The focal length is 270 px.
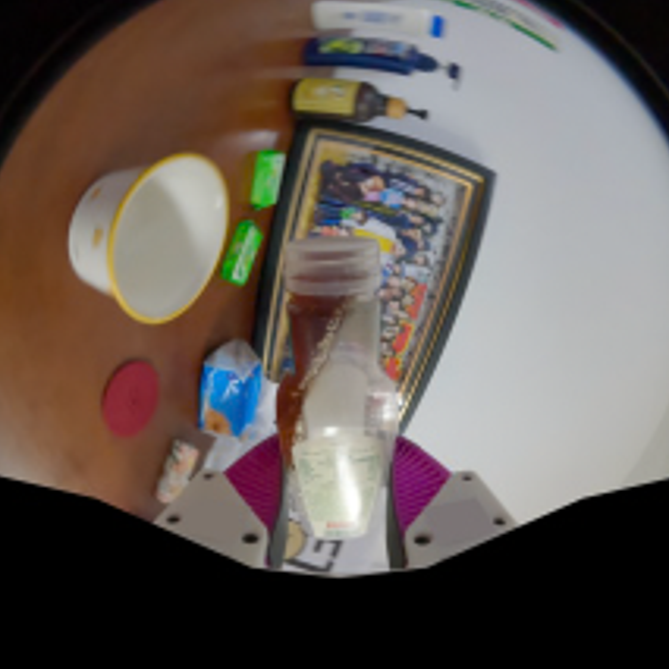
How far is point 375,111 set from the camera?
0.277m

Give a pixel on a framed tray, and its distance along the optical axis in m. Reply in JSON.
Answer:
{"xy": [391, 237], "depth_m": 0.421}

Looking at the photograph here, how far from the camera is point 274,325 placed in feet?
1.587

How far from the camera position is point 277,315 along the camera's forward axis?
0.478 meters

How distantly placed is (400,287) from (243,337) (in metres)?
0.286

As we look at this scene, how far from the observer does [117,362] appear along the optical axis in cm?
19.3

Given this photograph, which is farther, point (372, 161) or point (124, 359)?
point (372, 161)

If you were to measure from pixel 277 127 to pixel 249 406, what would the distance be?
40.6 centimetres

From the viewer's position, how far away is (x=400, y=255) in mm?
434

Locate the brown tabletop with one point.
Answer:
(83, 105)

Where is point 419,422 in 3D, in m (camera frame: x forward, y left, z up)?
(0.600, -0.198, -0.207)

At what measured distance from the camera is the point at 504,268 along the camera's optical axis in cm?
44.8

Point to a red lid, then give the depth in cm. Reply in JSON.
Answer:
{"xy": [130, 391], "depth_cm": 21.4}

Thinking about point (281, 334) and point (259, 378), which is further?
point (281, 334)

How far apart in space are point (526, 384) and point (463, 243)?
37.9 cm

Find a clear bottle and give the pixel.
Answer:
(328, 387)

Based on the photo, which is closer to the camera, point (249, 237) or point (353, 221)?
point (249, 237)

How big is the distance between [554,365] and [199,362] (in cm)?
72.8

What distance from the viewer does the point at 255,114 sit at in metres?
0.245

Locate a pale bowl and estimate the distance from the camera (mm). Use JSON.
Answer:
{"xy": [155, 233], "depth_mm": 160}

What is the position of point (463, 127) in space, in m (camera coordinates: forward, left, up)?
(0.361, -0.243, 0.393)

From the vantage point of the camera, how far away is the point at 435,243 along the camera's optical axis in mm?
425
